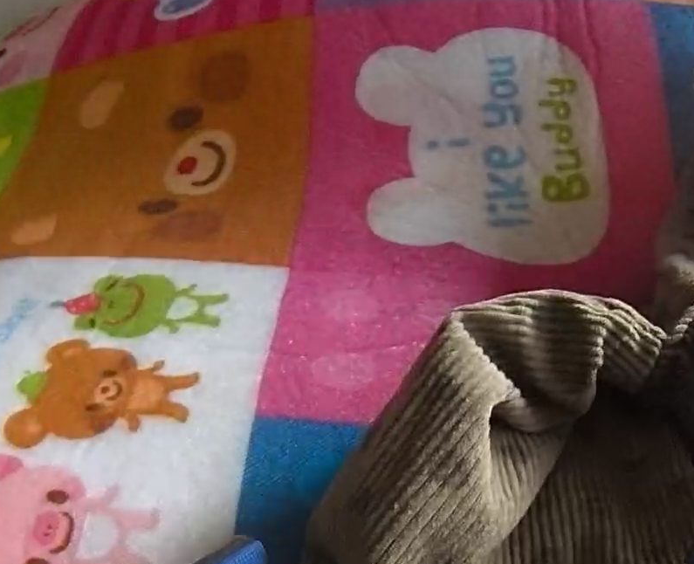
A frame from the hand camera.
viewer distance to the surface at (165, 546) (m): 0.16
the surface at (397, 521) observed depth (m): 0.14
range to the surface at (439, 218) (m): 0.33
